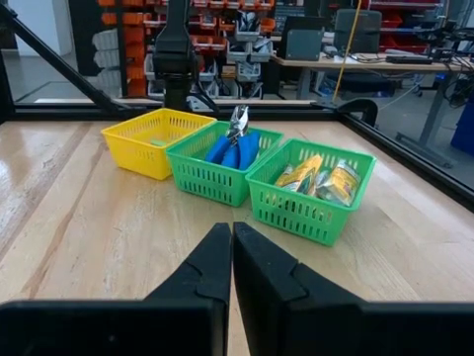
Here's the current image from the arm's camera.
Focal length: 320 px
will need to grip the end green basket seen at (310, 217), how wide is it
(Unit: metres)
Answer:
0.115
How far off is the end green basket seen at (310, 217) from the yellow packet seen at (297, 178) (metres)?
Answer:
0.049
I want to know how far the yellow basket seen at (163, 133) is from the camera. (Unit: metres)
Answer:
0.571
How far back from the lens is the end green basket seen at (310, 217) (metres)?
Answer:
0.320
